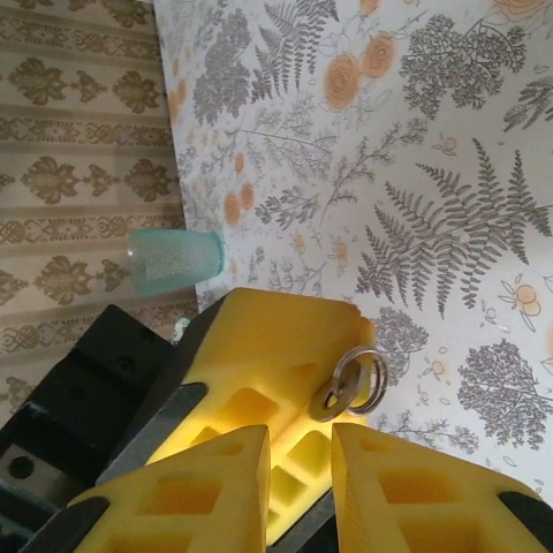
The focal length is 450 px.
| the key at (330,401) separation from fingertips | 0.5 in |
